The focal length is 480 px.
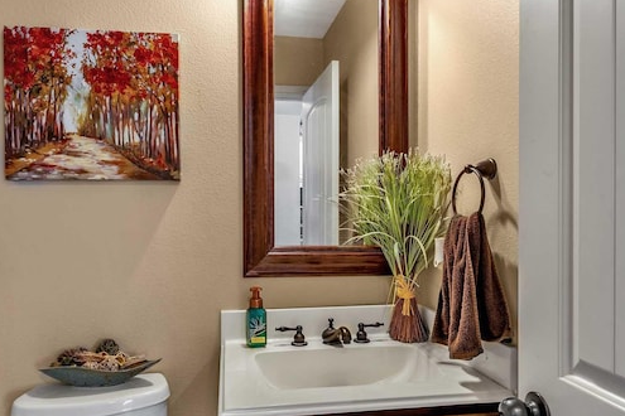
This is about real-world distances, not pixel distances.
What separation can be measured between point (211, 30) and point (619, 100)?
4.32 ft

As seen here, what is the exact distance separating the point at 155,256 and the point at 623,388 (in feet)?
4.34

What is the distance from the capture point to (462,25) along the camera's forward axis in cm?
142

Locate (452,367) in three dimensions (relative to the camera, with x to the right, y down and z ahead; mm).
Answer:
(381, 435, 1311)

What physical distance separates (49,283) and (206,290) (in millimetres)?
496

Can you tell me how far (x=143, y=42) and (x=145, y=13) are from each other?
101mm

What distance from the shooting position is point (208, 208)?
1602mm

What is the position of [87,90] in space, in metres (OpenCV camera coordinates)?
(-0.72, -0.38, 1.54)

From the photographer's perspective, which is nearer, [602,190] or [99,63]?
[602,190]

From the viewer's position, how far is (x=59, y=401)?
133cm

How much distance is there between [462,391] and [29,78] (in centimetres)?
155

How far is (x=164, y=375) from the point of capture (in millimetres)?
1566

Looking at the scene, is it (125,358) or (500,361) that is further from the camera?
(125,358)

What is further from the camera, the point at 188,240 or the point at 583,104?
the point at 188,240

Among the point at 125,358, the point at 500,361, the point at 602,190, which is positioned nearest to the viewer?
the point at 602,190

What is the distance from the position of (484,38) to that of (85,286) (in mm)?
1402

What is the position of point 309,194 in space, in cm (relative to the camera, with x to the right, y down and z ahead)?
(-1, -4, 164)

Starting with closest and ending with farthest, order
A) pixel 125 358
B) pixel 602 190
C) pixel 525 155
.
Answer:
1. pixel 602 190
2. pixel 525 155
3. pixel 125 358

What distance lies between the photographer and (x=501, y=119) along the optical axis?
121cm

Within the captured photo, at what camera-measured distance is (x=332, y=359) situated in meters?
1.47

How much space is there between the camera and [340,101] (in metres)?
1.65

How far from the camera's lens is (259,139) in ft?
5.30

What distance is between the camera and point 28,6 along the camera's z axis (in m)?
1.52
